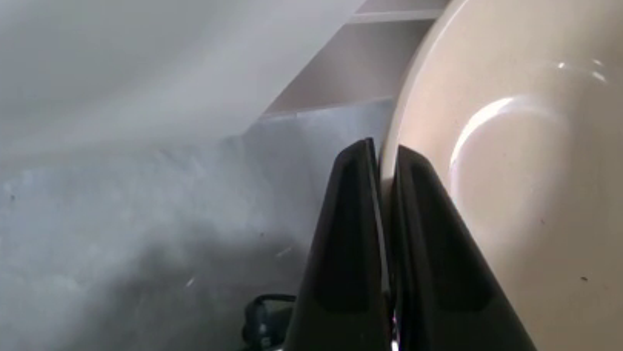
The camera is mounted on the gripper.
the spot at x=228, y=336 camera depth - 0.729 m
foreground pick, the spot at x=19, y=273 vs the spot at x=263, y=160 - the spot at x=19, y=273
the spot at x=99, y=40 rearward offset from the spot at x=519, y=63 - 0.135 m
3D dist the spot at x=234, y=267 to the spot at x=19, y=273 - 0.271 m
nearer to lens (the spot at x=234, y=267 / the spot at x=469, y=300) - the spot at x=469, y=300
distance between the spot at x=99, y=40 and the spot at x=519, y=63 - 0.227 m
